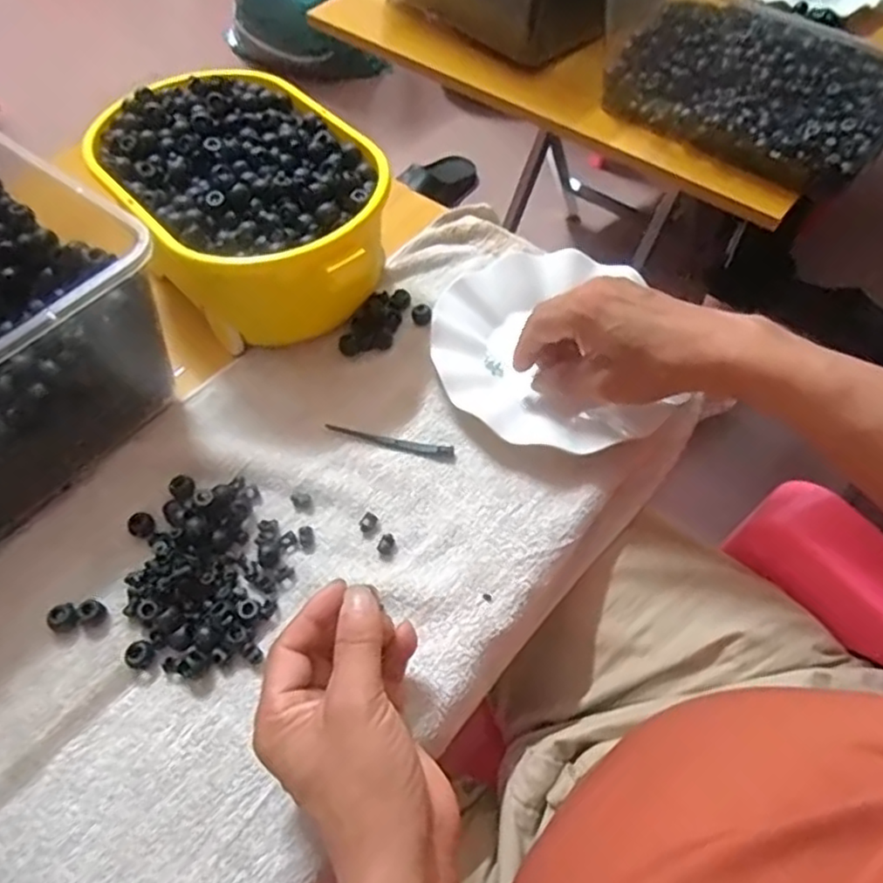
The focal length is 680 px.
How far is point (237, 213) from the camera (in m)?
0.464
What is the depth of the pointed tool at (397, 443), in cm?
47.4
